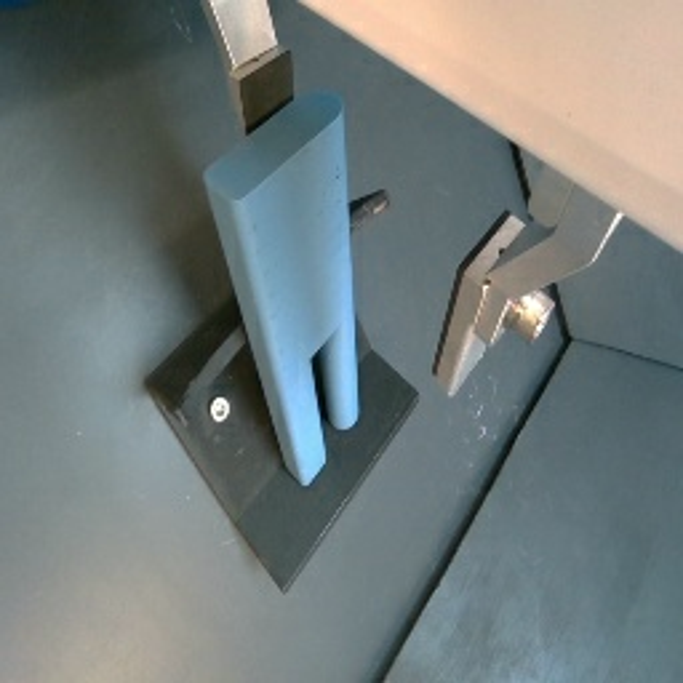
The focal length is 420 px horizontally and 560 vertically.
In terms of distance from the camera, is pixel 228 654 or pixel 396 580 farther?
pixel 396 580

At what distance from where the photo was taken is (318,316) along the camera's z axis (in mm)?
178

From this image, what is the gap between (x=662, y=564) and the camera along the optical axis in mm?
331

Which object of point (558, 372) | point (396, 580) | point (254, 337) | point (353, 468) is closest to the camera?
point (254, 337)

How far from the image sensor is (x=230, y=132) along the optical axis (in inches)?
9.11

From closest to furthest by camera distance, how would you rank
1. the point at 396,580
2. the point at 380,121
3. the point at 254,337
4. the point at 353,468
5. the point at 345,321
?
the point at 254,337 < the point at 345,321 < the point at 353,468 < the point at 380,121 < the point at 396,580

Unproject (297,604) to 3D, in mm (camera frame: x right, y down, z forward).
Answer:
(-23, 125, 263)

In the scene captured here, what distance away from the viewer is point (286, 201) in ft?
0.447

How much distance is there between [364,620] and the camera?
0.960 ft

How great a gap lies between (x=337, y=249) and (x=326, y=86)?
0.134 m

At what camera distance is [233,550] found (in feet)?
0.783

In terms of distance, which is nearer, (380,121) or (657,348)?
(380,121)

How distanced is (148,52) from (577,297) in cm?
38.8

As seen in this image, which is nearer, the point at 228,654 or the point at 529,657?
the point at 228,654

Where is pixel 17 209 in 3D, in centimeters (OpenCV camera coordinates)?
(-13.9, -4.4, 18.1)

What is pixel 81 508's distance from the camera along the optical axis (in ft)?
0.647

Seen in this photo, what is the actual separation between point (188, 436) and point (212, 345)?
0.185 feet

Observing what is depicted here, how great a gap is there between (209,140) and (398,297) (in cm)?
15.0

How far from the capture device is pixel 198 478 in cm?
22.7

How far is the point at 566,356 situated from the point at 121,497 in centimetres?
39.4

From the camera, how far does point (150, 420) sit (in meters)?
0.213

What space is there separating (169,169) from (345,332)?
0.111m

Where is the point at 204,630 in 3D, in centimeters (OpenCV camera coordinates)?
(-7.2, 12.2, 23.1)
